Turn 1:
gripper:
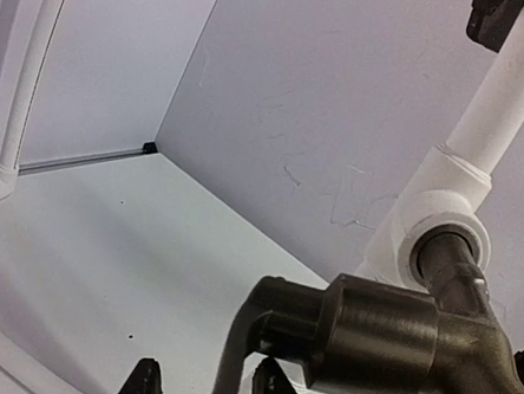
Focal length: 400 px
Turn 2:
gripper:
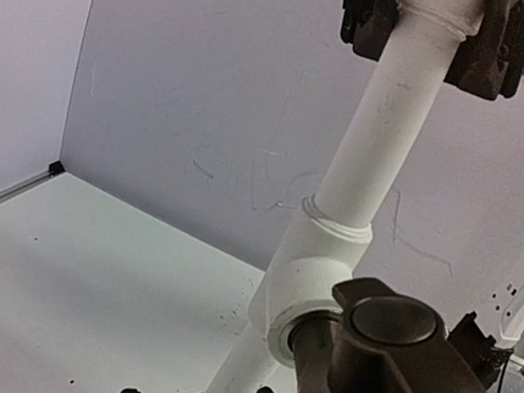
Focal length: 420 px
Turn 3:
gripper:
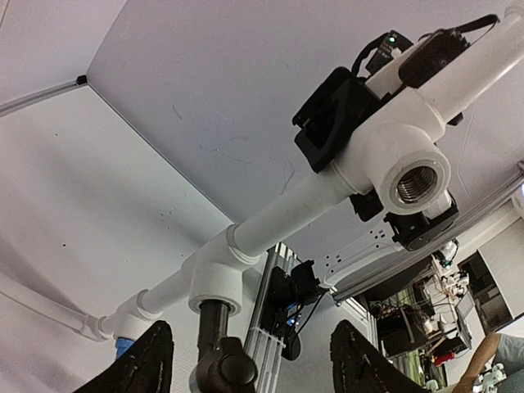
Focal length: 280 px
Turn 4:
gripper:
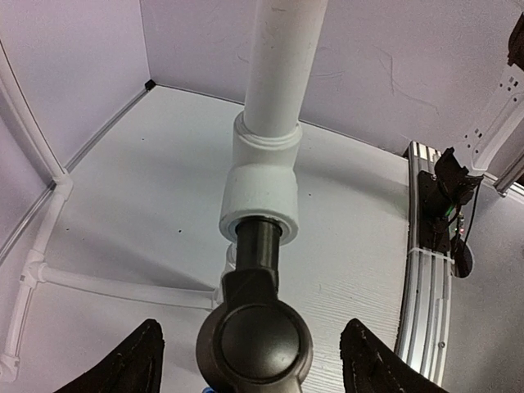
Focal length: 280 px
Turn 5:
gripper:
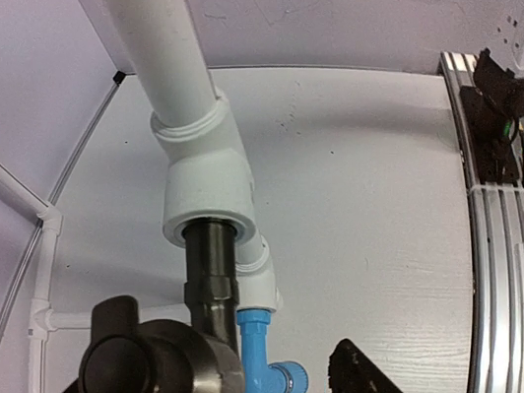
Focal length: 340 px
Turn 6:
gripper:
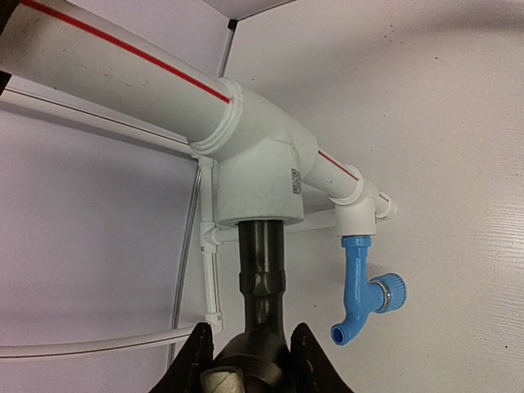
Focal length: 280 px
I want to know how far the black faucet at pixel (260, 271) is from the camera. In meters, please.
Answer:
0.107 meters.
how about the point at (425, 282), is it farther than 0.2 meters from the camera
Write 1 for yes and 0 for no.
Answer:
1
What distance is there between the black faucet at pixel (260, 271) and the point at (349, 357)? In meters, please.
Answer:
0.361 meters.
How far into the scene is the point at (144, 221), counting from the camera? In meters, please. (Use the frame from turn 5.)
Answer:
0.501 meters.
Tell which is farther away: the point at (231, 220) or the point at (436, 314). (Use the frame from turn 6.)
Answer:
The point at (436, 314).
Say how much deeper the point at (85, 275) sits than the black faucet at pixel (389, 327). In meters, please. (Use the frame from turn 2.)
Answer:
0.433 meters.
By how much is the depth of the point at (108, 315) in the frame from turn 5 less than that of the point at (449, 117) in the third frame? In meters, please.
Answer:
0.056 meters.
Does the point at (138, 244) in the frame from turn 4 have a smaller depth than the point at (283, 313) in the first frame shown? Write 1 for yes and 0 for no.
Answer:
0
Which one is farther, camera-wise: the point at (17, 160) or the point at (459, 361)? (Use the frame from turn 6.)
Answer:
The point at (17, 160).
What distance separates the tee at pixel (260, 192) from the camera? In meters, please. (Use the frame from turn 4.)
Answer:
0.119 meters.
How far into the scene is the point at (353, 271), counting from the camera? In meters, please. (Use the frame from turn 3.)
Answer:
0.540 meters.
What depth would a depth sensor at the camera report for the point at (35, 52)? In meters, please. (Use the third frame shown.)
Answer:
0.408 meters.
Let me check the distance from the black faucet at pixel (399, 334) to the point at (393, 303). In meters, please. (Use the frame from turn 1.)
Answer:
0.008 meters.
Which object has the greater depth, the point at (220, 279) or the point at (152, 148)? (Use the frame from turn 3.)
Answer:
The point at (152, 148).
